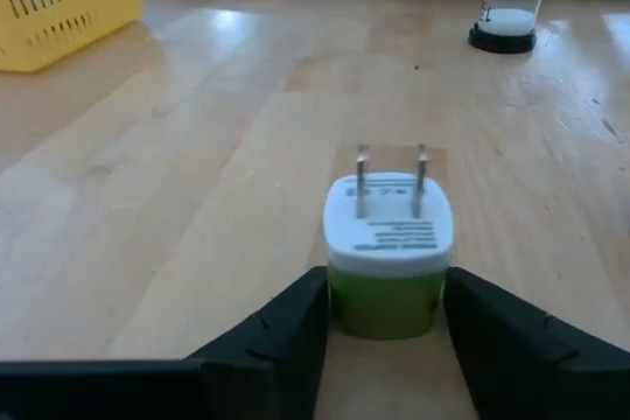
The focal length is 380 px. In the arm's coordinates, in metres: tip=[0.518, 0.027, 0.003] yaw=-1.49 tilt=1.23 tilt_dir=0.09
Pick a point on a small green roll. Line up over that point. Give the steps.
Small green roll: pixel (389, 292)
Spot straight below the gripper: (385, 279)
Error right in the image ≈ 0.000 m
Error up in the image ≈ -0.017 m
Image right, in the arm's axes = (cos(yaw), sin(yaw)) = (cos(-1.49), sin(-1.49)) = (0.081, -0.997)
Image up, in the arm's axes = (-sin(yaw), cos(yaw)) = (0.997, 0.081)
Move = error right × image right + error up × image up = 0.000 × (0.081, -0.997) + (-0.017) × (0.997, 0.081) = (-0.017, -0.001) m
Target = tip + move = (0.518, 0.027) + (-0.017, -0.001) = (0.501, 0.026) m
Distance to move = √((-0.017)² + (-0.001)²) = 0.017 m
Lined up before the move (within 0.02 m)? 0.017 < 0.02, so yes
